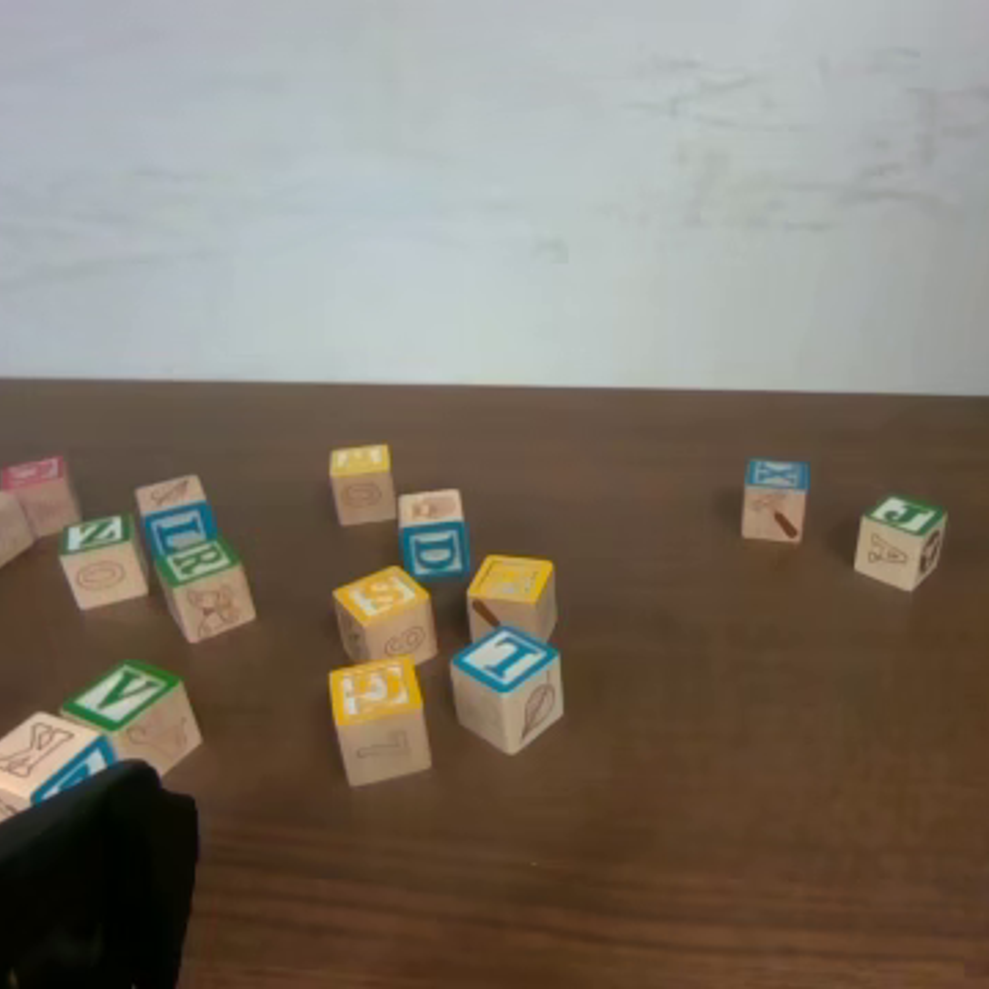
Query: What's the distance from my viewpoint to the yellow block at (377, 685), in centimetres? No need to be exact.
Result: Depth: 32 centimetres.
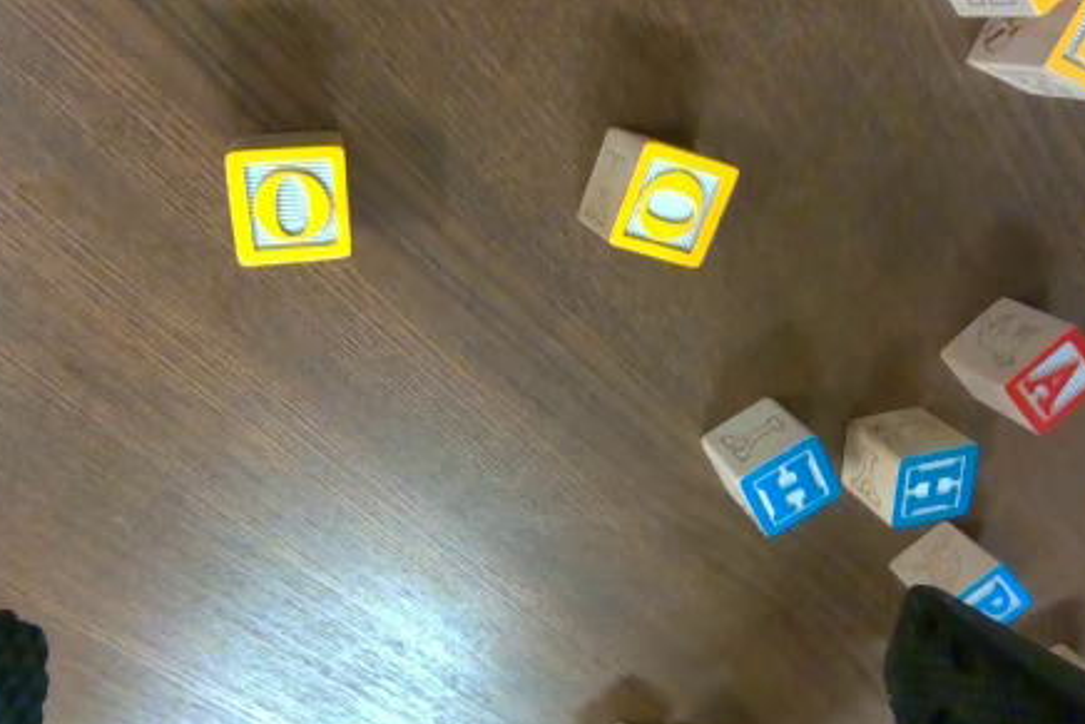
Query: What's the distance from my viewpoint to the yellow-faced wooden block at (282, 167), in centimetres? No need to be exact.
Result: Depth: 21 centimetres.
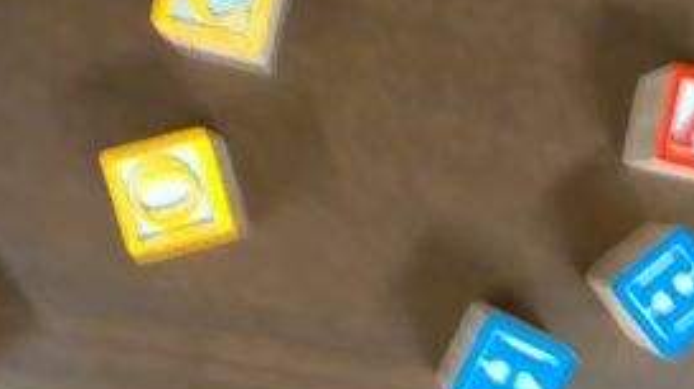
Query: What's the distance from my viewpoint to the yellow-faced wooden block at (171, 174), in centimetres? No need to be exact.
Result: Depth: 23 centimetres.
